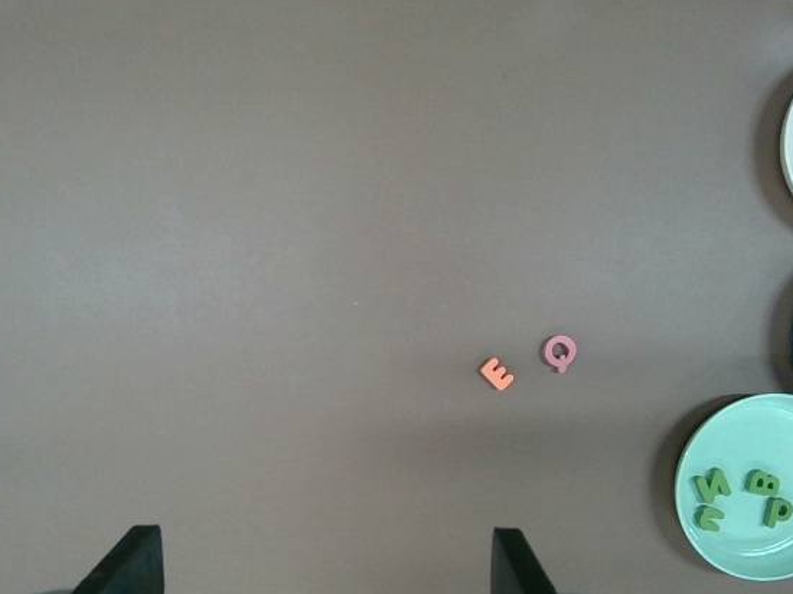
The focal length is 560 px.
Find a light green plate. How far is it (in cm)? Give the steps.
Position in the image: (766, 434)
Edges: (746, 398), (746, 577)
Size in the image = 577 - 398 = 179 px
Physical size: about 19.2 cm
Distance = focal length * physical size / size in the image = 560 * 19.2 / 179 = 60.1 cm
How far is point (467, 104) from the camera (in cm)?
56.9
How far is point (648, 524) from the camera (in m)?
0.604
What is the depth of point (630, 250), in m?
0.584
